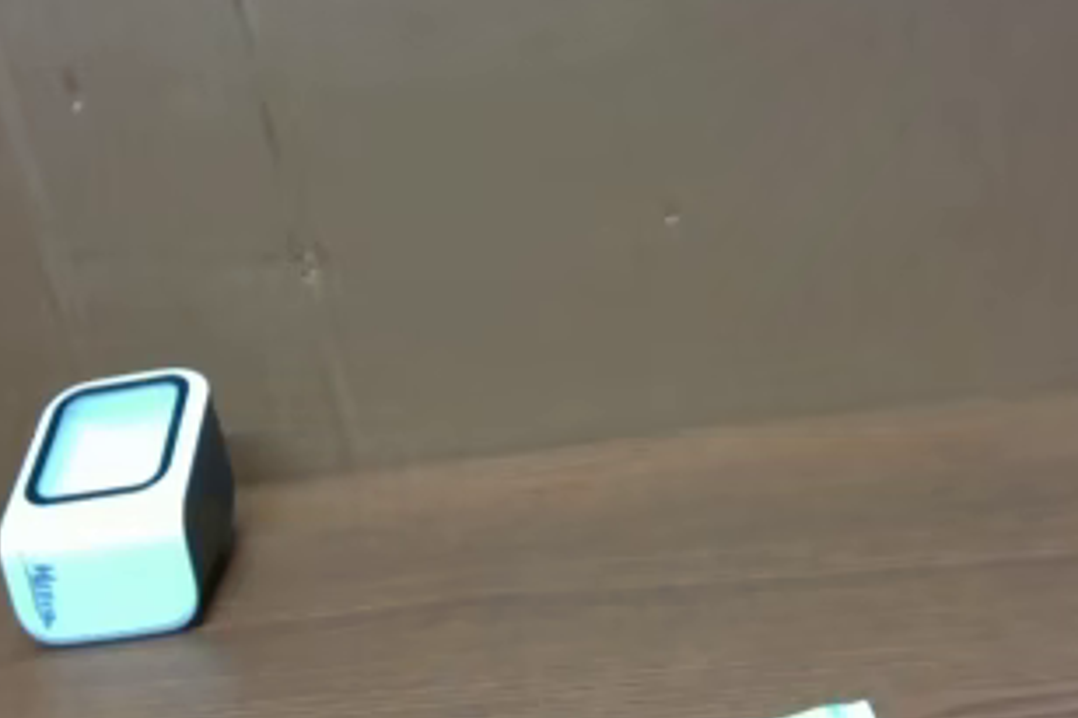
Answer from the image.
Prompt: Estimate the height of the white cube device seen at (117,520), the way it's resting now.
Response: 8.7 centimetres

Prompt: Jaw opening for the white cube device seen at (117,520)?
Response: 11.1 centimetres

